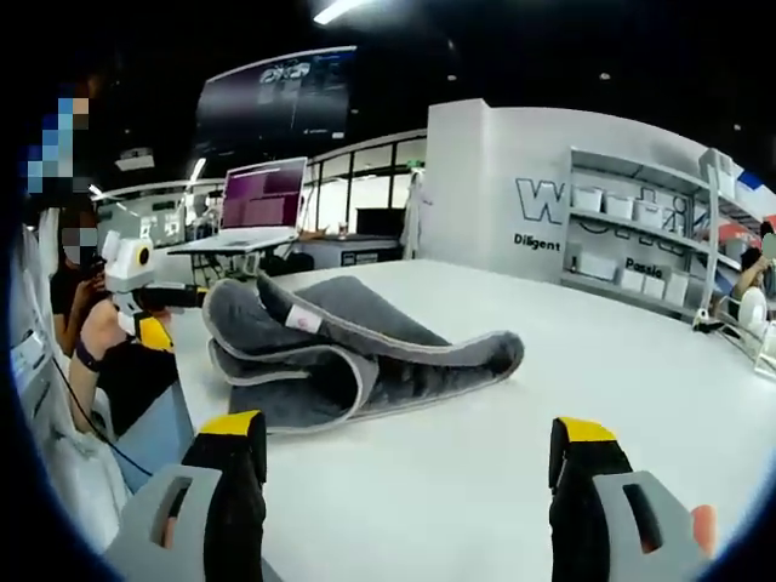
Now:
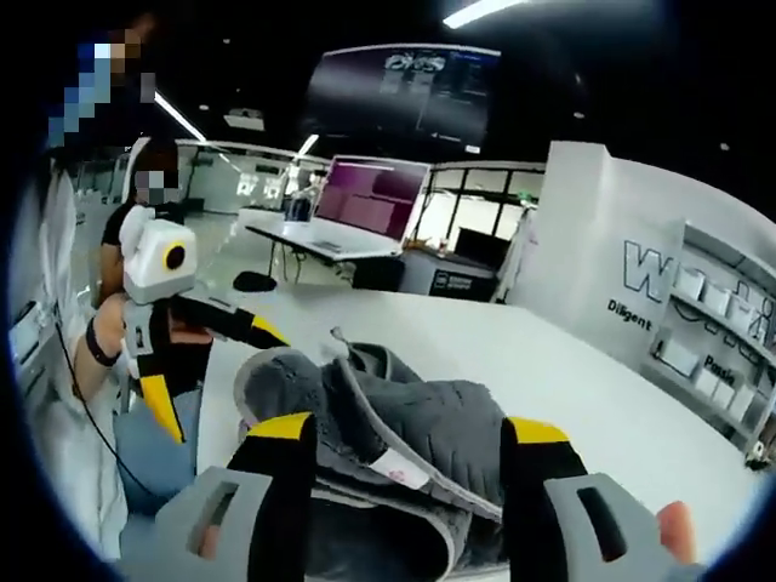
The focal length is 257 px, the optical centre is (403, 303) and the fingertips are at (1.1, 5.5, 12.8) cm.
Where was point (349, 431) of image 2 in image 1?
[272, 309]
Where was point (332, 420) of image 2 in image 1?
[262, 308]
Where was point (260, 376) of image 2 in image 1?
[216, 296]
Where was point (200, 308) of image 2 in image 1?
[160, 293]
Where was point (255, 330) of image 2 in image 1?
[201, 294]
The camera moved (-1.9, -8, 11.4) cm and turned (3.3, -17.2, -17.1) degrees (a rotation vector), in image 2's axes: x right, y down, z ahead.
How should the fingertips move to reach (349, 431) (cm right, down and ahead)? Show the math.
In image 1: (272, 309)
Lens distortion: too large to triangulate
Depth by eye ≈ 13.3 cm
Right of the camera ≈ -3.1 cm
Down from the camera ≈ 7.4 cm
From the fingertips = (right, down, depth) − fingertips = (-3.1, 7.4, 13.3) − (1.1, 5.5, 12.8) = (-4.2, 1.9, 0.5) cm
Between the fingers? no
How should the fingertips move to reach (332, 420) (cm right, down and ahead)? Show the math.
In image 1: (262, 308)
Lens distortion: too large to triangulate
Depth by eye ≈ 13.9 cm
Right of the camera ≈ -4.2 cm
Down from the camera ≈ 7.0 cm
From the fingertips = (right, down, depth) − fingertips = (-4.2, 7.0, 13.9) − (1.1, 5.5, 12.8) = (-5.3, 1.5, 1.1) cm
Between the fingers? no
